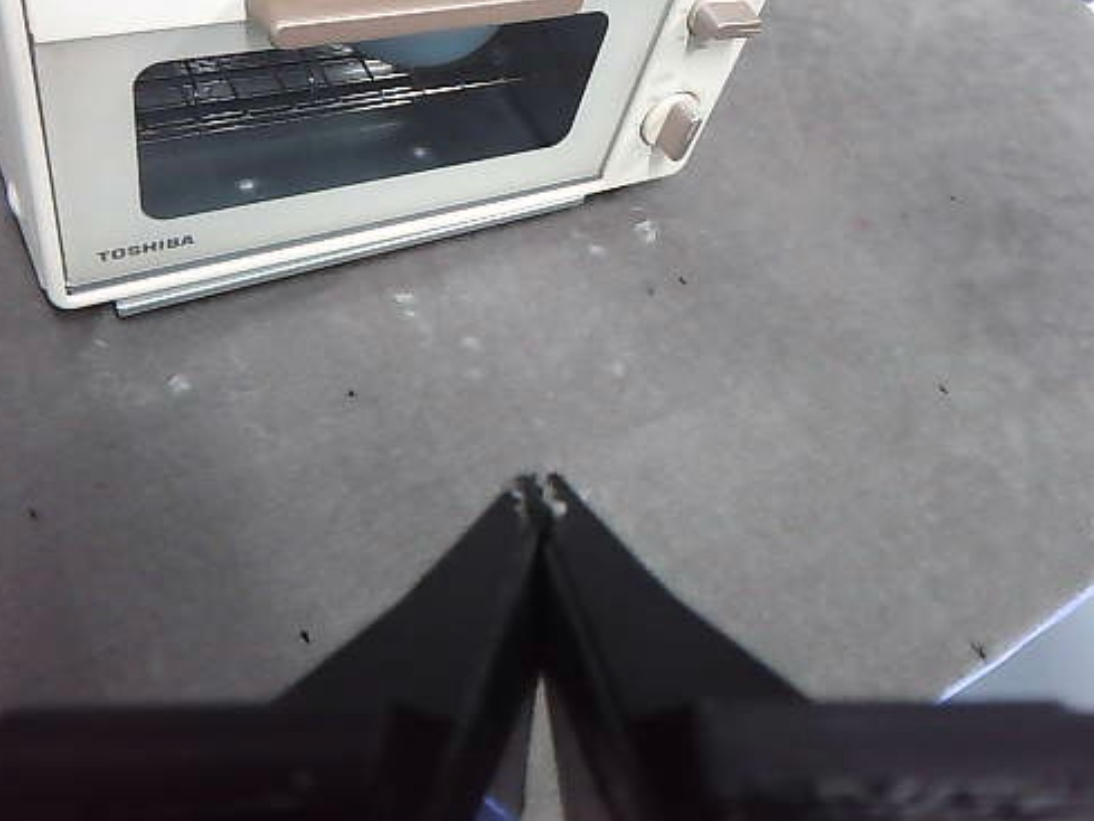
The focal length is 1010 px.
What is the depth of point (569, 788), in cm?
11.0
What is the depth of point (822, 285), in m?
0.634
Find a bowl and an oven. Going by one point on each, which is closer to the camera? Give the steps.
Bowl: pixel (444, 48), depth ≈ 47.3 cm
Oven: pixel (345, 14), depth ≈ 37.6 cm
Depths: 37.6 < 47.3
Closer: oven
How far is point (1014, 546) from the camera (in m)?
0.541
